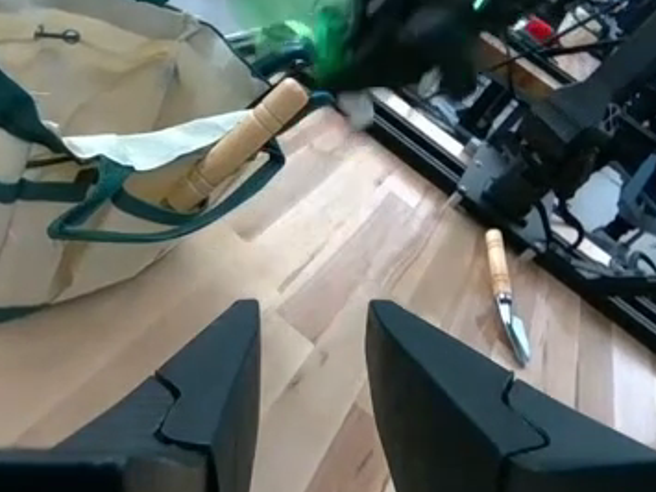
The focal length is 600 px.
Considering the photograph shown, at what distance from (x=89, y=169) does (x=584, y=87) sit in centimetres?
58.6

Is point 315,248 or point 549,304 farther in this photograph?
point 549,304

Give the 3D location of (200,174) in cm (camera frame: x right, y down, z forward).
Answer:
(-6.3, -3.5, 29.0)

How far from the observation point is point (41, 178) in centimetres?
25.3

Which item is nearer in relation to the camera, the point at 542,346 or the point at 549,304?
the point at 542,346

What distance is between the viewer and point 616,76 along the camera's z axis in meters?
0.661

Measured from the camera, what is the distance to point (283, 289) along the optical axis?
480mm

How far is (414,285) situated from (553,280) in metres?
0.264

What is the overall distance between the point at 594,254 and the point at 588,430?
2.758 ft

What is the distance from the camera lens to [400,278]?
58.4 cm

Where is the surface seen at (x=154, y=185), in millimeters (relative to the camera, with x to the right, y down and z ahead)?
(-83, -29, 277)

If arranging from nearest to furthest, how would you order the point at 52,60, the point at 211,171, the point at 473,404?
the point at 473,404 → the point at 211,171 → the point at 52,60

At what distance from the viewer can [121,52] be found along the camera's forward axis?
1.216 ft

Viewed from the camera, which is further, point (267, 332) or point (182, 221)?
point (267, 332)

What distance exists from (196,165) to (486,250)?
1.582ft

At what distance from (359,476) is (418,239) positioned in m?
0.319

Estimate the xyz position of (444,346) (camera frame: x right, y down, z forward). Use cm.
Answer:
(1.6, 1.4, 8.6)

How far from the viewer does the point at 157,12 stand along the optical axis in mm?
369

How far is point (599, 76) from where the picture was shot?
0.670m

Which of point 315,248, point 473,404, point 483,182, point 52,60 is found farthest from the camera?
point 483,182

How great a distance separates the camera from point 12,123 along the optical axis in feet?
0.766

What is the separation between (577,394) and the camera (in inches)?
23.89

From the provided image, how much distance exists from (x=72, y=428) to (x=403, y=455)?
271 mm
